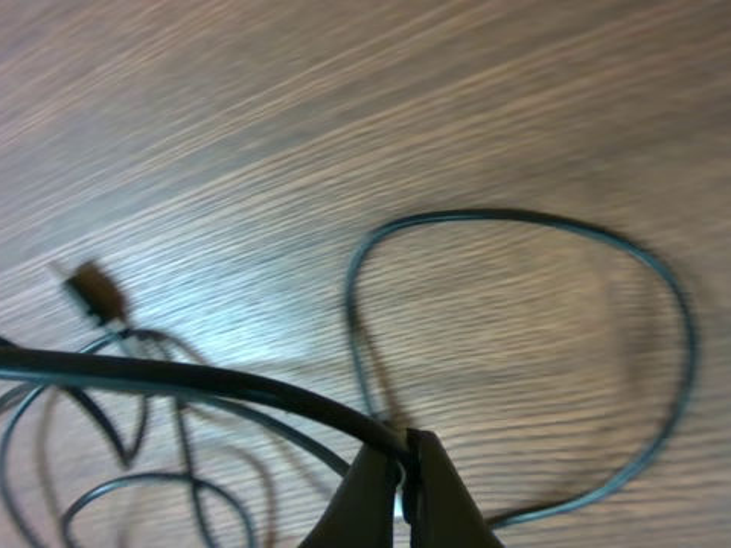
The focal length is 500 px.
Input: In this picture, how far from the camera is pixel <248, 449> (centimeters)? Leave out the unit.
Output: 19.3
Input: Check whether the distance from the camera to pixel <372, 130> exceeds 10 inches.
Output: Nope
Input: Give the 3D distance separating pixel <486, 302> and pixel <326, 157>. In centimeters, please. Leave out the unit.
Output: 7.7
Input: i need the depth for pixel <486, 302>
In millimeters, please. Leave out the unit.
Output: 160
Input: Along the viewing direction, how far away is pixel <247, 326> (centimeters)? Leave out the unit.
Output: 19.3
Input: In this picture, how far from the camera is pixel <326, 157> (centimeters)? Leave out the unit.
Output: 18.1
